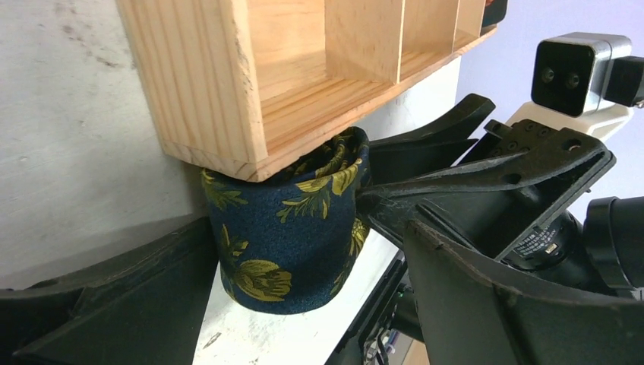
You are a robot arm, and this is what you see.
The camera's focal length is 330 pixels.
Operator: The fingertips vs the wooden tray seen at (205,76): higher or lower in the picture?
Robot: The fingertips are lower in the picture.
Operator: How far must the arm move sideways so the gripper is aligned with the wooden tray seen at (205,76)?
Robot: Estimate: 3 cm to the left.
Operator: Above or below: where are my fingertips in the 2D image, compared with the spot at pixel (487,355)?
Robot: The fingertips appear above the spot at pixel (487,355) in the 2D image.
